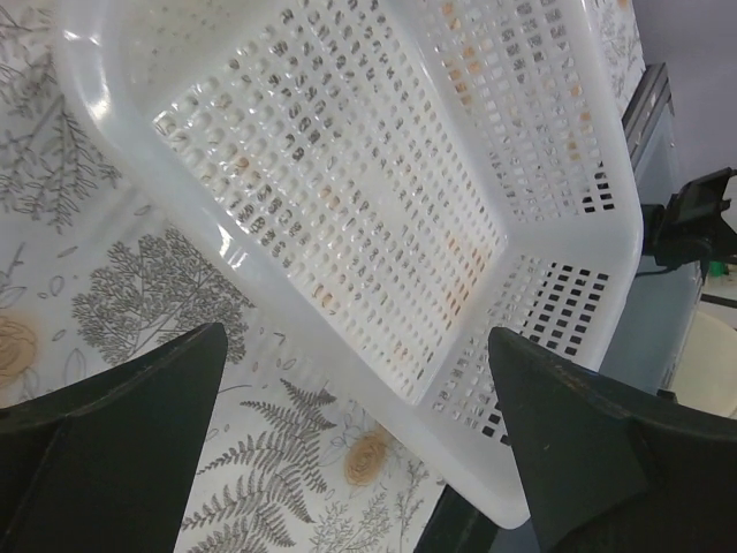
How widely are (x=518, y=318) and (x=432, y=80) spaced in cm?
20.4

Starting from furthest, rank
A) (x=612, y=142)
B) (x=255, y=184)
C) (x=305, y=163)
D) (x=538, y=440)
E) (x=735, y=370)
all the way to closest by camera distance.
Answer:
(x=735, y=370) > (x=612, y=142) > (x=305, y=163) > (x=255, y=184) > (x=538, y=440)

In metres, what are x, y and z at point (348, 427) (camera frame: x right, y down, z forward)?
(-0.008, 0.104, 0.319)

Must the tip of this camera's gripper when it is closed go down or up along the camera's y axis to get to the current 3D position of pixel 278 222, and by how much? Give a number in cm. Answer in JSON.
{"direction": "up", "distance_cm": 5.2}

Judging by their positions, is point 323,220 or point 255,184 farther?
point 323,220

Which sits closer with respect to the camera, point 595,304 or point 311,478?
point 311,478

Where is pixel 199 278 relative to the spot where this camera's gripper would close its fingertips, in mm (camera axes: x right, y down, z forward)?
(-82, -19, 87)

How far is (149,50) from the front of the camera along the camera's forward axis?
0.682 feet

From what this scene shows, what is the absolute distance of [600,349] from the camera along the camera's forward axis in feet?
1.120

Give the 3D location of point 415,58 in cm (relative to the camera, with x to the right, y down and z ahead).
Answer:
(4.0, -15.8, 31.9)

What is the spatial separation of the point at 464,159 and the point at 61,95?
11.00 inches

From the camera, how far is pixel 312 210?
0.913 feet

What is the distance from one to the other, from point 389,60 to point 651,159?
0.559m

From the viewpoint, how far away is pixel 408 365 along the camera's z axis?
0.353 m

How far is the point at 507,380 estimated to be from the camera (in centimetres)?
13.2

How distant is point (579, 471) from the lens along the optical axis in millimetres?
89

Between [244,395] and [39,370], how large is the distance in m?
0.103

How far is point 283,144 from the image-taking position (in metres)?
0.260

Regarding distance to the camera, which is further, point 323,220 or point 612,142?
point 612,142

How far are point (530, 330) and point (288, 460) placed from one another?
217 millimetres

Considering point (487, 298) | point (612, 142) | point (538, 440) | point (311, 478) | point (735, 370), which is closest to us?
point (538, 440)

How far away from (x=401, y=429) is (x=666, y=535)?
15.6 centimetres

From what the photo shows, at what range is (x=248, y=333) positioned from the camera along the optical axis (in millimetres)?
258

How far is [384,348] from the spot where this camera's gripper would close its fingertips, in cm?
18.7

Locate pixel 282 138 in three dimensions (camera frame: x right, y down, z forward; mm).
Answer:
(-44, -81, 259)

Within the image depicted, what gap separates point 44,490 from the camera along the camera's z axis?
6.6cm

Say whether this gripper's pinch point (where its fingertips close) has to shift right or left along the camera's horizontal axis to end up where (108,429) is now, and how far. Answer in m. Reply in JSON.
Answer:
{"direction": "left", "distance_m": 0.045}
